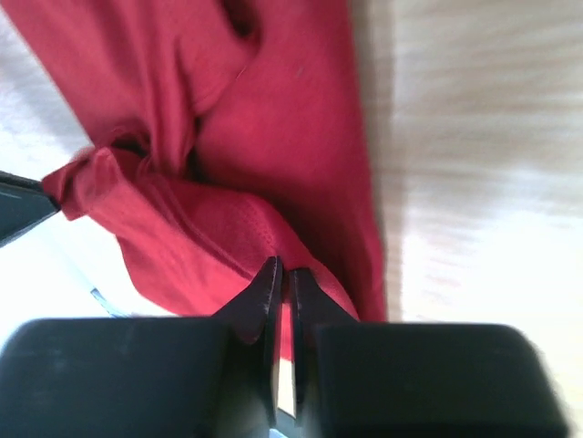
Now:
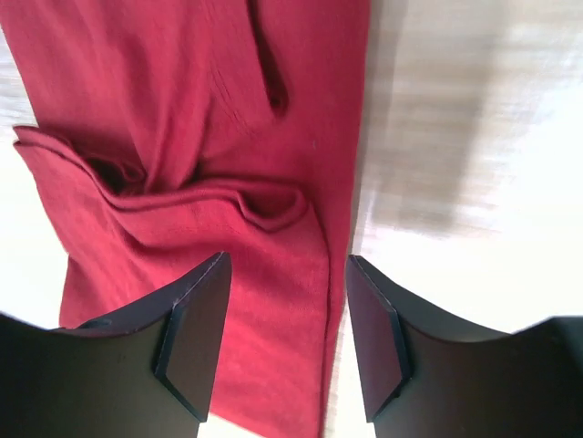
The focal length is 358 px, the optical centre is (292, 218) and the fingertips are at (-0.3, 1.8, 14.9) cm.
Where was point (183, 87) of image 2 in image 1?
[154, 35]
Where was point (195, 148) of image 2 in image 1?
[179, 103]
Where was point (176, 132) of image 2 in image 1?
[161, 89]
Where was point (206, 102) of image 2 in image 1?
[173, 46]
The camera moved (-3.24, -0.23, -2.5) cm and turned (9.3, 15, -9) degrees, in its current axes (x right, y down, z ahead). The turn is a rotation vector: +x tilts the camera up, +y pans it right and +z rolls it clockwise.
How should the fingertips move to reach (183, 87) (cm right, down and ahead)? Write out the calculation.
Same point in image 1: (154, 35)
Lens distortion: small
With the camera's turn undone = (154, 35) rotated by (-9.3, -15, 9) degrees = (78, 57)
Shift in x = 78 - 183 = -105 px
Pixels from centre = 78 - 292 = -214 px
Depth = (focal length · move right - pixels from centre · move ahead) / shift = (358 · (-3.24) - (-214) · (-2.5)) / (-105) = (-1159.92 - 535) / (-105) = -1694.92 / (-105) = 16.1 cm
Right of the camera = (x - centre x) · depth / focal length = (183 - 292) · 16.1 / 358 = -4.9 cm
Down from the camera = (y - centre y) · depth / focal length = (87 - 218) · 16.1 / 358 = -5.9 cm
From the fingertips = (right, down, depth) - fingertips = (-4.9, -5.9, 16.1) - (-0.3, 1.8, 14.9) = (-4.6, -7.7, 1.2) cm
Would the fingertips close on that exact spot? no
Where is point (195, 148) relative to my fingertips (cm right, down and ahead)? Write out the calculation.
Same point in image 1: (179, 103)
Lens distortion: small
With the camera's turn undone = (179, 103) rotated by (-9.3, -15, 9) degrees = (90, 130)
Shift in x = 90 - 195 = -105 px
Pixels from centre = 90 - 292 = -202 px
Depth = (focal length · move right - pixels from centre · move ahead) / shift = (358 · (-3.24) - (-202) · (-2.5)) / (-105) = (-1159.92 - 505) / (-105) = -1664.92 / (-105) = 15.9 cm
Right of the camera = (x - centre x) · depth / focal length = (195 - 292) · 15.9 / 358 = -4.3 cm
Down from the camera = (y - centre y) · depth / focal length = (148 - 218) · 15.9 / 358 = -3.1 cm
From the fingertips = (right, down, depth) - fingertips = (-4.3, -3.1, 15.9) - (-0.3, 1.8, 14.9) = (-4.0, -4.9, 1.0) cm
Would the fingertips close on that exact spot? no
